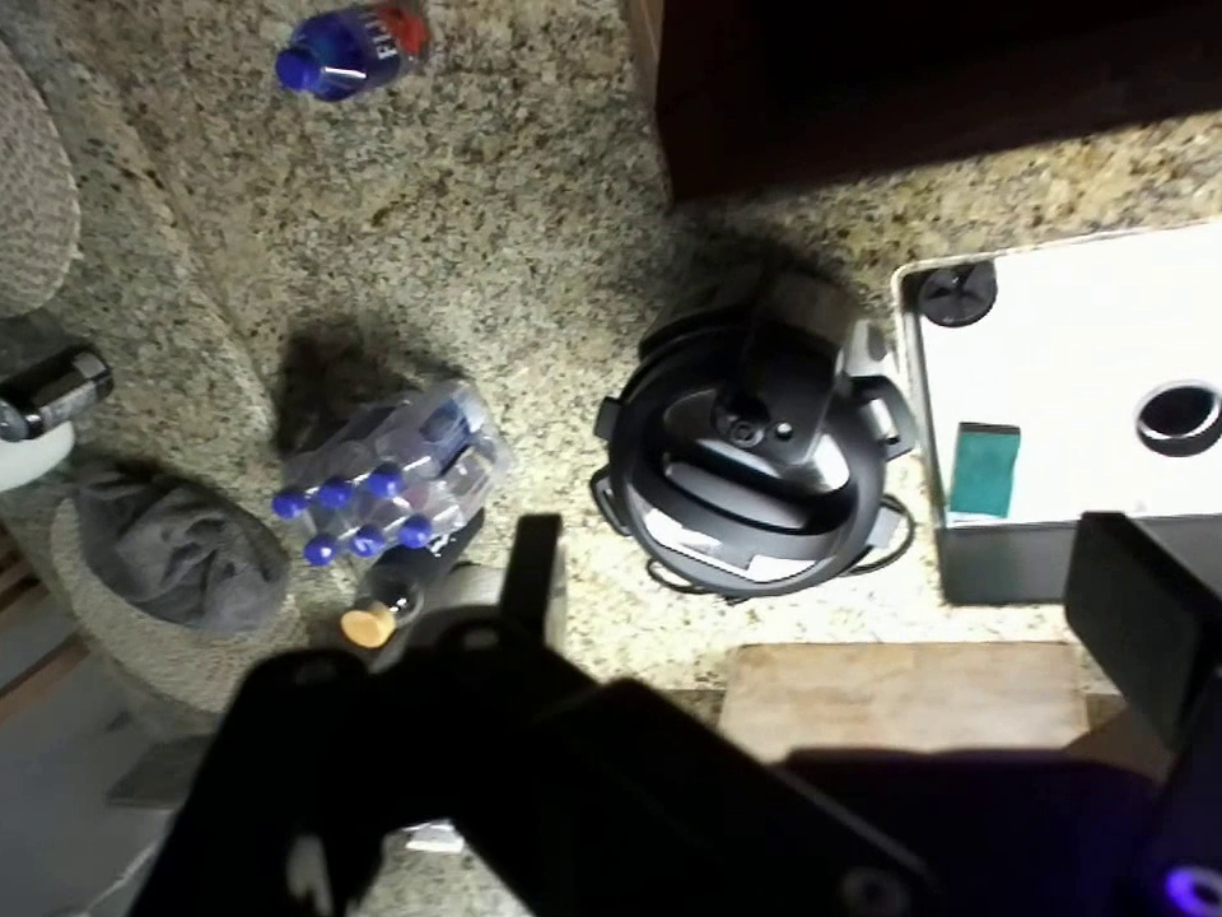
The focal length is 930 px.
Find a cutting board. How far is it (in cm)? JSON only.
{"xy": [821, 696], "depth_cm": 104.8}
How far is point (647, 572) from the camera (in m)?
1.130
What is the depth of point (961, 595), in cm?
104.9
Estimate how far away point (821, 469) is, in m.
0.707
